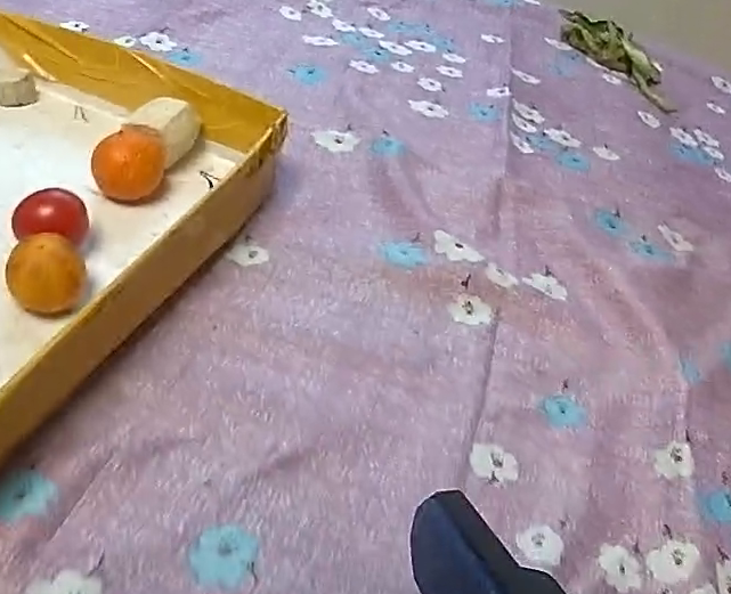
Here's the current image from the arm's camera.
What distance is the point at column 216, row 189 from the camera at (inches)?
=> The depth is 10.8 in.
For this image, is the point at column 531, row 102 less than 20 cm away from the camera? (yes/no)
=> No
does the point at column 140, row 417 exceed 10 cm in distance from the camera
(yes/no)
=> Yes
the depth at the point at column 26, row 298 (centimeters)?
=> I'd estimate 24.1 cm.
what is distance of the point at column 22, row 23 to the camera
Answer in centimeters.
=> I'd say 34.8 cm.
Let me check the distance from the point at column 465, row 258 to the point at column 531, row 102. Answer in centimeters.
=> The distance is about 22.8 cm.
